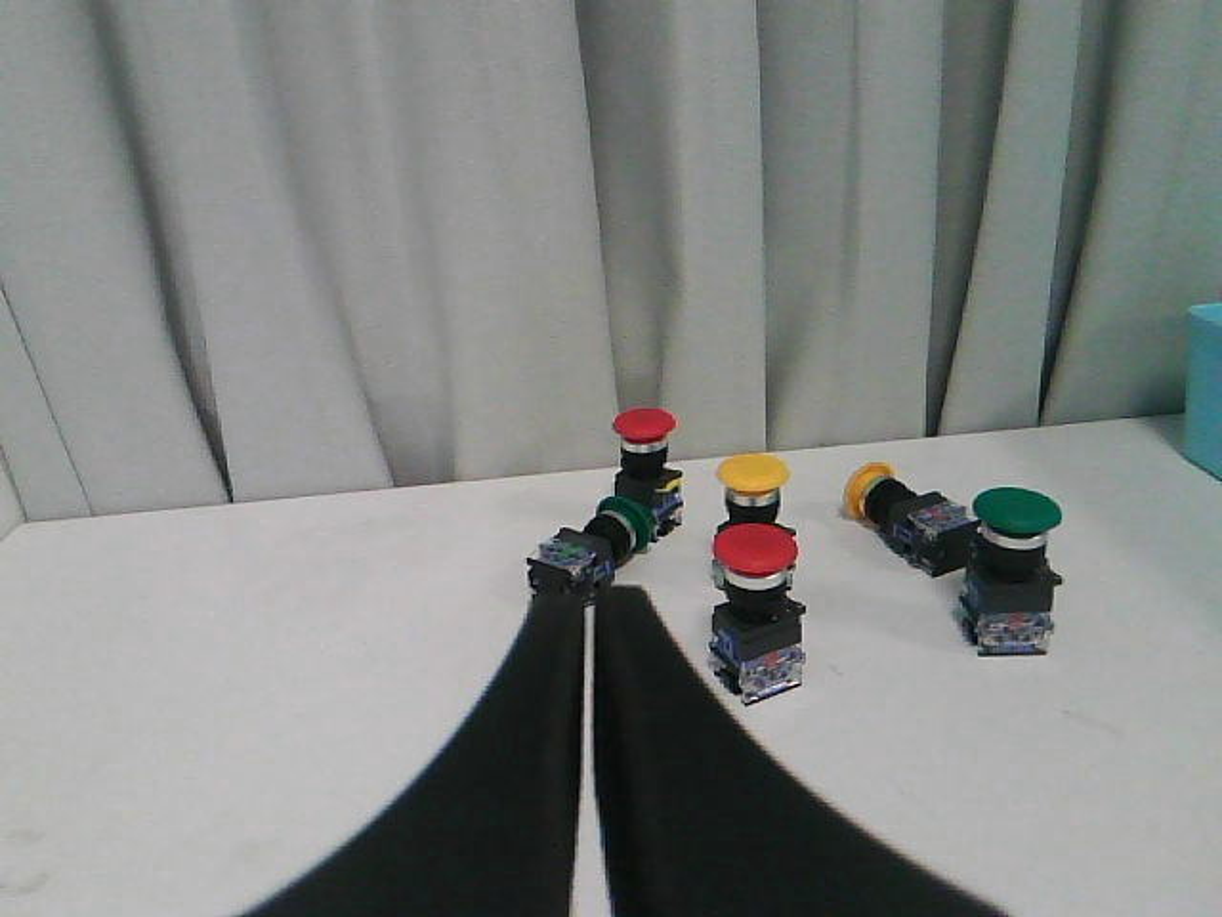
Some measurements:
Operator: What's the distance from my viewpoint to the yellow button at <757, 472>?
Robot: 48.5 cm
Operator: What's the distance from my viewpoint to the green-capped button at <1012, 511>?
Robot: 43.1 cm
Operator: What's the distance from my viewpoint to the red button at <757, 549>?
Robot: 41.8 cm
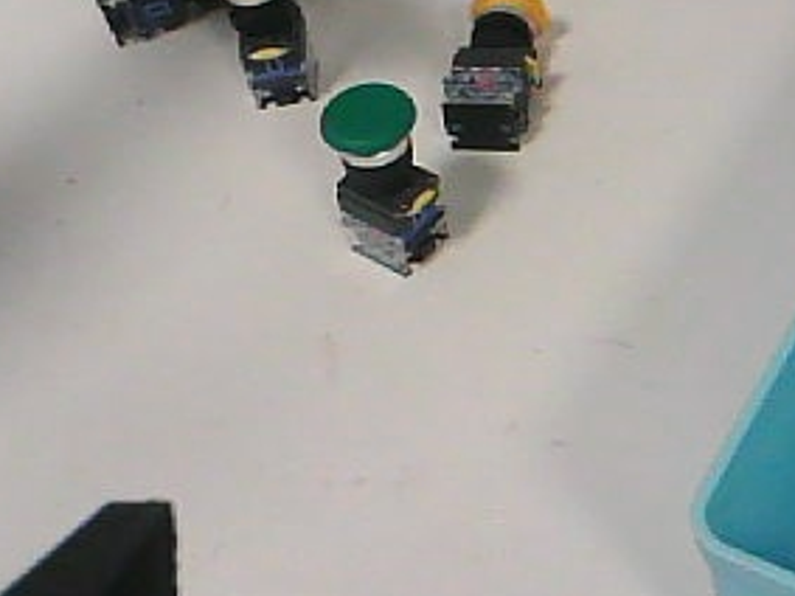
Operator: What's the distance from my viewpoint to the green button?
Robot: 54.2 cm
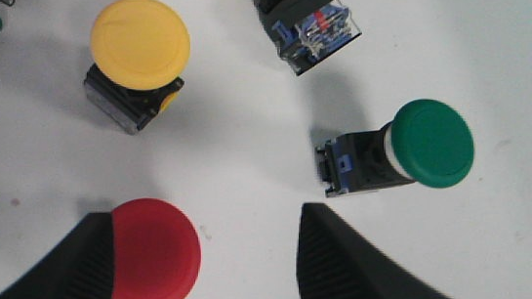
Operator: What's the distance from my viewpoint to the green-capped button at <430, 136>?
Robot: 21.0 cm
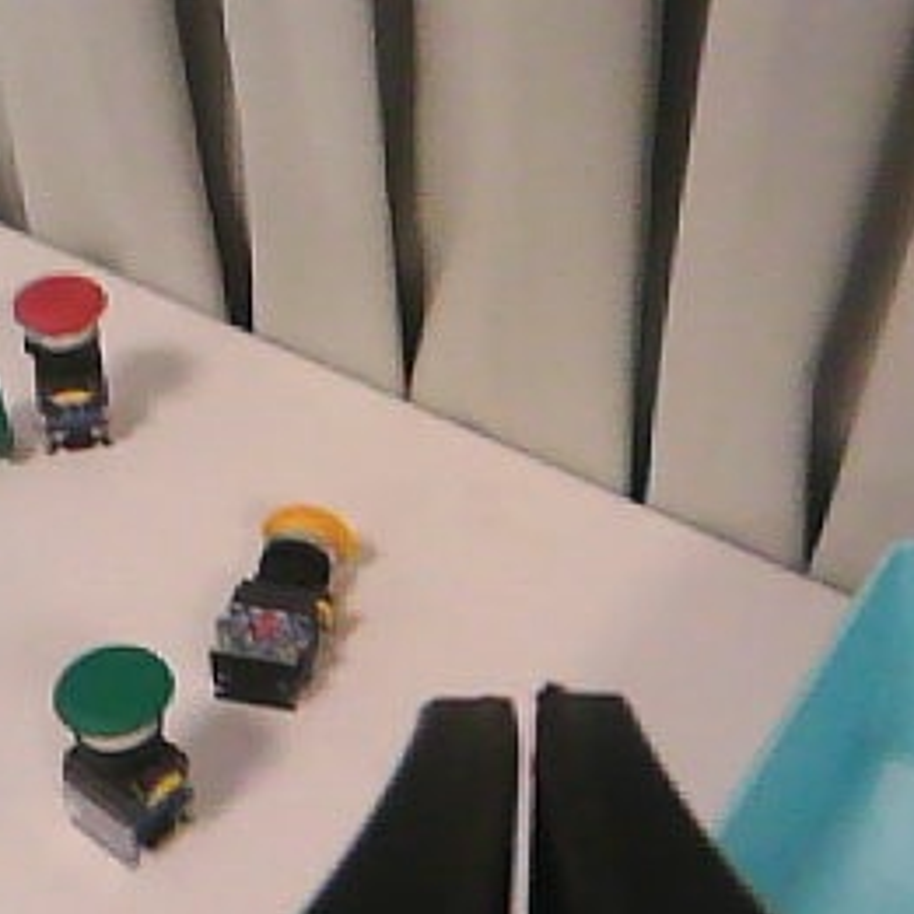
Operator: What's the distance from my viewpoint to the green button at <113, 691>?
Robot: 57.2 cm
